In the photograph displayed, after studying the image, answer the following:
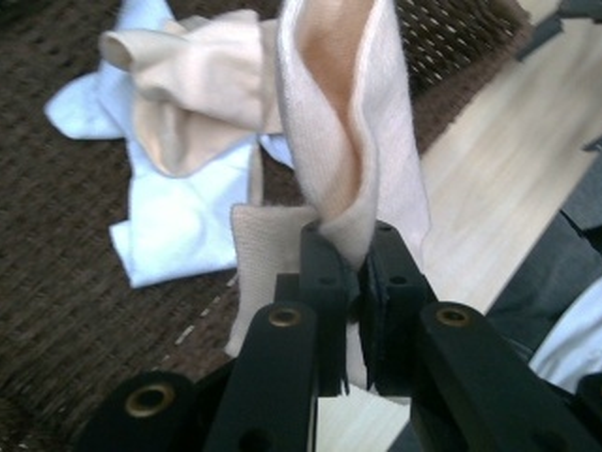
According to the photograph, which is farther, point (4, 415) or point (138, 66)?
point (4, 415)

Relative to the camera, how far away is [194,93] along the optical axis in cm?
24.0

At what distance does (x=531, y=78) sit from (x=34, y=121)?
0.42 m

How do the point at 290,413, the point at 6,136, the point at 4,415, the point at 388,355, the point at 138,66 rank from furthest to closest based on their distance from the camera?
the point at 6,136 > the point at 4,415 > the point at 138,66 > the point at 388,355 > the point at 290,413

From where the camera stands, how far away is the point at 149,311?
28.5 centimetres

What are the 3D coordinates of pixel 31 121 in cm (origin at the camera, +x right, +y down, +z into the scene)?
(-18.1, -7.0, 27.4)

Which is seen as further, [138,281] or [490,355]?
[138,281]

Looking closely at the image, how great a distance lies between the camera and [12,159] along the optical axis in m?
0.27

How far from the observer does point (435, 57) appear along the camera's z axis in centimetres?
30.4

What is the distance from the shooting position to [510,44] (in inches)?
9.34

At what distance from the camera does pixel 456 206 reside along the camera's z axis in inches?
14.03

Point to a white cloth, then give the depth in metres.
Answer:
(162,221), 0.272 metres

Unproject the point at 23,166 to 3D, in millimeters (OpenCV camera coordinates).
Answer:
(-184, -39, 272)

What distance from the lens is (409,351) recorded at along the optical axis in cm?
8.1

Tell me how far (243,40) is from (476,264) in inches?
10.39

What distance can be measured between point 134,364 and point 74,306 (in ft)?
0.18

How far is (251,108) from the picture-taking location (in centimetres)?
26.8

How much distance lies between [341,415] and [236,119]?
23.7 centimetres
